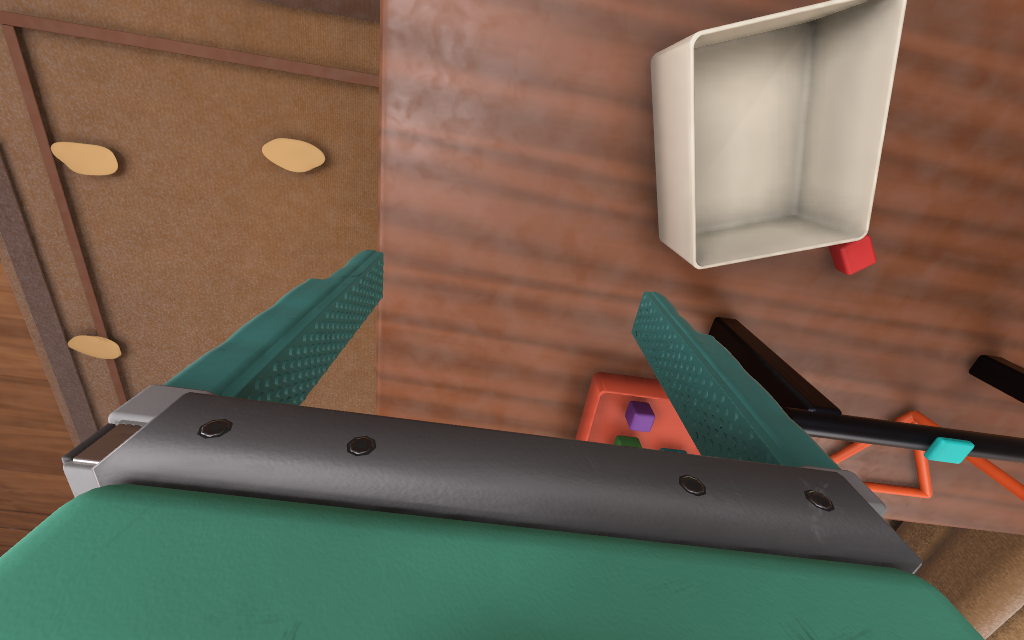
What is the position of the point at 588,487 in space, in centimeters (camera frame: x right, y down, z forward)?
(1.3, 2.8, 6.9)

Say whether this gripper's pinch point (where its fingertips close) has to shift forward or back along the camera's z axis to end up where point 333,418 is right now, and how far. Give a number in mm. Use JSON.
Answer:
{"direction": "back", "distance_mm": 133}

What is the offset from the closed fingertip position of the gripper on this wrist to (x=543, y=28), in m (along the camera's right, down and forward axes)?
(0.034, -0.309, 0.247)

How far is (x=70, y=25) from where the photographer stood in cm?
106.2

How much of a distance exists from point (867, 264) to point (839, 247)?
0.04m

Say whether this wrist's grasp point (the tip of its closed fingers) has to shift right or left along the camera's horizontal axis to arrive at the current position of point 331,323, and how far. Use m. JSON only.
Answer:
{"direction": "left", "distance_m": 0.063}

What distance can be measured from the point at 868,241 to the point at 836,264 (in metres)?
0.04

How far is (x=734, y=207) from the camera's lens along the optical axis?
532 mm

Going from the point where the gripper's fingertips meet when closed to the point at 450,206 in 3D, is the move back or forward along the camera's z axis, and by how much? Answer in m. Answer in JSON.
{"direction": "forward", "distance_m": 0.329}

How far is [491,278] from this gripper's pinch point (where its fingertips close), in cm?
37.5

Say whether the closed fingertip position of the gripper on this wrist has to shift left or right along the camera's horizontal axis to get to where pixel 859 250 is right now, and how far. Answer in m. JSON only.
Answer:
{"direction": "right", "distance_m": 0.448}

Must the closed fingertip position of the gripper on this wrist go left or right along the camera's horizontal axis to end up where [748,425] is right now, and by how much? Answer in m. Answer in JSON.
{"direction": "right", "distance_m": 0.065}

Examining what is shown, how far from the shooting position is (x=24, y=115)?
1.18 meters

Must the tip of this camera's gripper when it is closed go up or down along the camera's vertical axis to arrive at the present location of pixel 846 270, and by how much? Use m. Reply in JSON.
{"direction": "up", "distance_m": 0.052}

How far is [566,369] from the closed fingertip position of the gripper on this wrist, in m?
0.45

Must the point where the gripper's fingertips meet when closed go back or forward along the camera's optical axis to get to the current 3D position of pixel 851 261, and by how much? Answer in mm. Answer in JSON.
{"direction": "forward", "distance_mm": 330}

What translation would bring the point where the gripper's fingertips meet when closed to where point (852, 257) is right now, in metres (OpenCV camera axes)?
(0.442, -0.068, 0.328)

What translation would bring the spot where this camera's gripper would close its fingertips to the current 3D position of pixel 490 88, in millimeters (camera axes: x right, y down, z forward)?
(-25, -257, 272)

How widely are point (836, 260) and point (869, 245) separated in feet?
0.12

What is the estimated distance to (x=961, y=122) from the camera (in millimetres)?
493
